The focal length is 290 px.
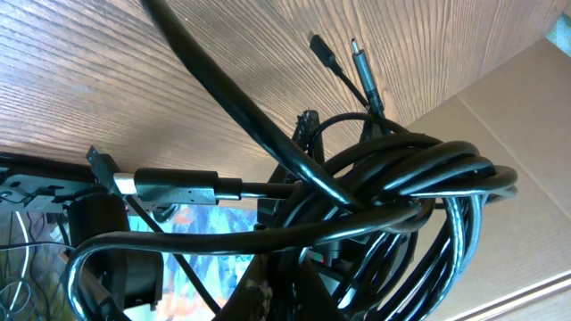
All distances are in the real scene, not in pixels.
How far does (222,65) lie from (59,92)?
0.154 meters

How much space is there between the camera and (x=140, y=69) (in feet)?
0.917

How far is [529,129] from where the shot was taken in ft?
2.065

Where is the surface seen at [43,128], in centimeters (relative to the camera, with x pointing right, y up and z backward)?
(-24.3, 3.2, -28.7)

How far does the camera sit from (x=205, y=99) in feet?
1.155

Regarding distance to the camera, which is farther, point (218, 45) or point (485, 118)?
point (485, 118)

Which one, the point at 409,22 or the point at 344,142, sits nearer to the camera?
the point at 409,22

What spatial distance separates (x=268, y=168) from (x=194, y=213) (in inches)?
21.93

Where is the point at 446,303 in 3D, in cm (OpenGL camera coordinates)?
(35.1, -31.4, -63.0)

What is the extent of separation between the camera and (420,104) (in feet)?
2.190

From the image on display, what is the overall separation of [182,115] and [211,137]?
2.76 inches

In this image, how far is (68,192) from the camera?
12.99 inches

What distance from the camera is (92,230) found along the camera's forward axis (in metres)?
0.314

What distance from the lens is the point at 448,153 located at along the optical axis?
9.3cm

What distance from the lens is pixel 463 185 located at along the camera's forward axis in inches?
3.72

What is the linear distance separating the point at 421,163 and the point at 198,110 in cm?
31.7

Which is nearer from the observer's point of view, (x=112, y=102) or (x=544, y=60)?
(x=112, y=102)
